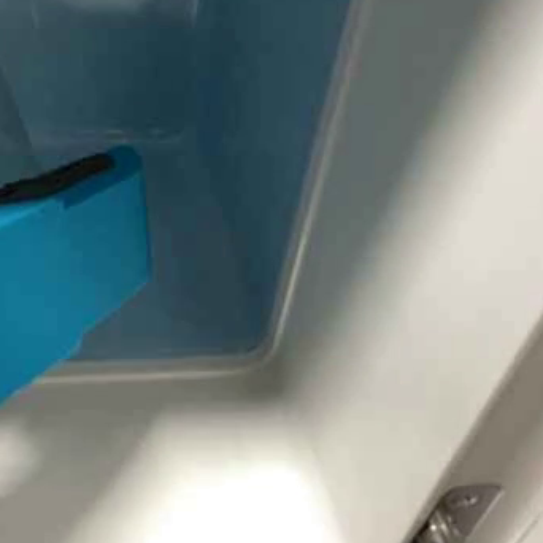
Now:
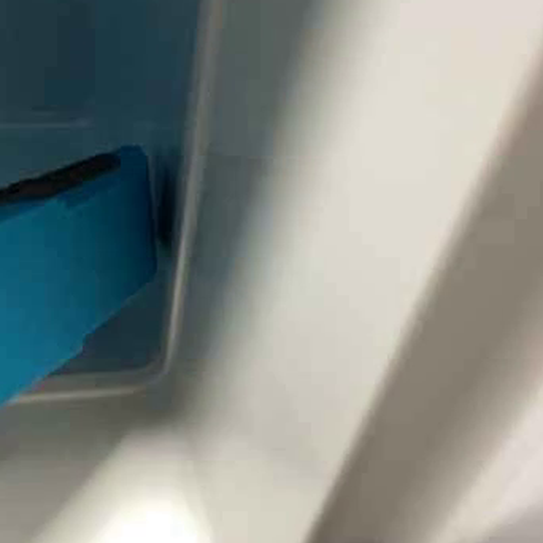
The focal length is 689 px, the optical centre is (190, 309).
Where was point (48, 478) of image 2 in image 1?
[173, 443]
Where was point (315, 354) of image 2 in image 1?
[454, 322]
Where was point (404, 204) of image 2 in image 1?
out of view
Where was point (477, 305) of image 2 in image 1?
out of view
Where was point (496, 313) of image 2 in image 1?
out of view
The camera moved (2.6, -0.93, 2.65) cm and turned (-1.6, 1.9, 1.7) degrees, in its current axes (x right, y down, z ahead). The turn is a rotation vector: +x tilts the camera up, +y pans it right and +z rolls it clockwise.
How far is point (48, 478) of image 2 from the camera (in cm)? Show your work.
Match in image 1: (173, 443)
Lens distortion: small
Corrected for the turn = (173, 443) rotated by (1.6, -1.9, -1.7) degrees = (154, 424)
Disparity in x = 154 - 48 = 106 px
Pixels from centre = 154 - 190 = -36 px
Depth = (focal length * move right - pixels from centre * move ahead) / disparity = (689 * 2.6 - (-36) * 2.65) / 106 = (1791.4 - (-95.4)) / 106 = 1886.8 / 106 = 17.8 cm
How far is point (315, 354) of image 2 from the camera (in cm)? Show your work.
Match in image 1: (454, 322)
Lens distortion: small
Corrected for the turn = (454, 322) rotated by (1.6, -1.9, -1.7) degrees = (428, 295)
Disparity in x = 428 - 315 = 113 px
Pixels from centre = 428 - 190 = 238 px
Depth = (focal length * move right - pixels from centre * move ahead) / disparity = (689 * 2.6 - 238 * 2.65) / 113 = (1791.4 - 630.7) / 113 = 1160.7 / 113 = 10.3 cm
